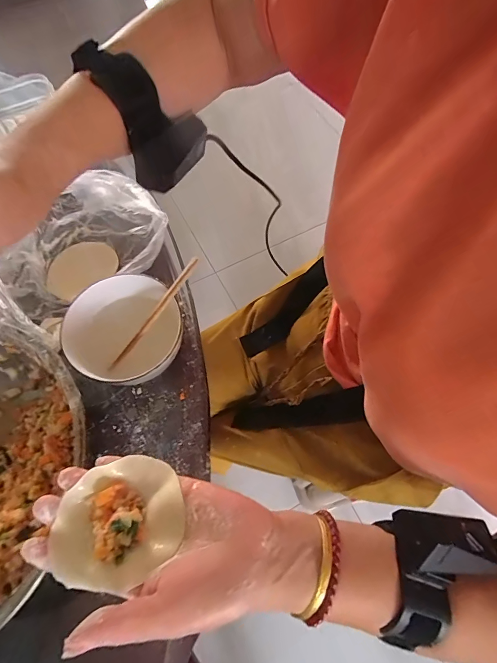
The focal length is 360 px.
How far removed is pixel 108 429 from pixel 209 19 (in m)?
0.362

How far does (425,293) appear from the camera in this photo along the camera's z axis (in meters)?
0.202

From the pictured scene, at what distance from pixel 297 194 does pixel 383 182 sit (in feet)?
3.903

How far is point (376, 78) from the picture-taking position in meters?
0.194

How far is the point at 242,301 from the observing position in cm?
135.2

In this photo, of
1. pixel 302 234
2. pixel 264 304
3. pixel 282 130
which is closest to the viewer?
pixel 264 304

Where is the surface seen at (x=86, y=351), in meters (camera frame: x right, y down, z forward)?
(-0.154, 0.019, 0.343)

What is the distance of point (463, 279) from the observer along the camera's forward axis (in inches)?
7.29

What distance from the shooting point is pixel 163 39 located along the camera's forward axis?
0.276m

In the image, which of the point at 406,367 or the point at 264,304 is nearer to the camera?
the point at 406,367

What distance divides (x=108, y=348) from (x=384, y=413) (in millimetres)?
257

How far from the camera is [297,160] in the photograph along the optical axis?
1272 mm

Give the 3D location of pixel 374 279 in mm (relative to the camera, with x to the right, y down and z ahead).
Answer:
(80, -33, 228)

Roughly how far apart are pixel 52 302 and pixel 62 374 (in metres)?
0.153

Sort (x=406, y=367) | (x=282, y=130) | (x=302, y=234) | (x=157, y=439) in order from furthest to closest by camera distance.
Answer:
(x=302, y=234) > (x=282, y=130) > (x=157, y=439) > (x=406, y=367)

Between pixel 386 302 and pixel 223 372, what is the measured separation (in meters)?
0.344

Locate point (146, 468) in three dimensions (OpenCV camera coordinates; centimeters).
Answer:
(-7.0, 9.5, 24.8)

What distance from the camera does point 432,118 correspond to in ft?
0.583

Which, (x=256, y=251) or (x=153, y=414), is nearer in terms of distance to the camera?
(x=153, y=414)

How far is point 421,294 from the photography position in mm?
205

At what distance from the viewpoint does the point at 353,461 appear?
0.387 meters

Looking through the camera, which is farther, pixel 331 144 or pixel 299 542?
pixel 331 144

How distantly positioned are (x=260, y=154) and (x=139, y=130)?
3.433ft
